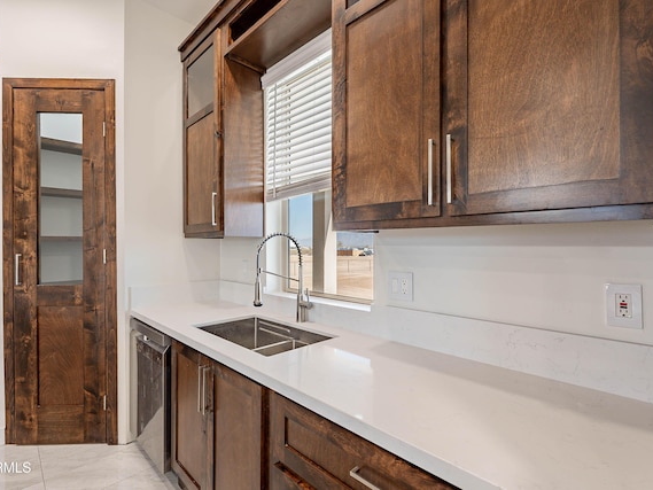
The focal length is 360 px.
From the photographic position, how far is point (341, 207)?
1272 millimetres

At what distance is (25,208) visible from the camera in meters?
2.11

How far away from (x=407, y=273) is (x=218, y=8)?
1.79m

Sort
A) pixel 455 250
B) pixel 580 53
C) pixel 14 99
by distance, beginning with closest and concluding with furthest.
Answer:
pixel 580 53 → pixel 455 250 → pixel 14 99

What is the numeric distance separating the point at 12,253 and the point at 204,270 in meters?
1.13

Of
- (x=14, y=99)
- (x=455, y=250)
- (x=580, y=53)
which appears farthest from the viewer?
(x=14, y=99)

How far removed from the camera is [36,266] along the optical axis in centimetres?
214

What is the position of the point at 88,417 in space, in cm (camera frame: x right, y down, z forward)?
(-149, 108, 219)

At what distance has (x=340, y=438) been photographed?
885 mm

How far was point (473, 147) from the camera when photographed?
94cm

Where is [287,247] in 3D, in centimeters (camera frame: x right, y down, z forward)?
(-26, 2, 232)

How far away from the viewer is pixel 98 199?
2190 millimetres

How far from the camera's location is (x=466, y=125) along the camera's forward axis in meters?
0.95

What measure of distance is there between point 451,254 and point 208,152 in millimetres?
1555

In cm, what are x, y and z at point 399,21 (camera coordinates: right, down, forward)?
(22, -69, 110)

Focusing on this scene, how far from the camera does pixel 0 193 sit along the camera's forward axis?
2091 millimetres

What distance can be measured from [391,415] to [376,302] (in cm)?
72

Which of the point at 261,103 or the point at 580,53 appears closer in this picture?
the point at 580,53

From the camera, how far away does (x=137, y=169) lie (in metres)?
2.27

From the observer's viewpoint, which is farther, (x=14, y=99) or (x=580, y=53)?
(x=14, y=99)

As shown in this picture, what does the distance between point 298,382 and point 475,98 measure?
91 cm

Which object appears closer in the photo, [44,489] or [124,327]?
[44,489]

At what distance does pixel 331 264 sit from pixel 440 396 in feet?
3.87
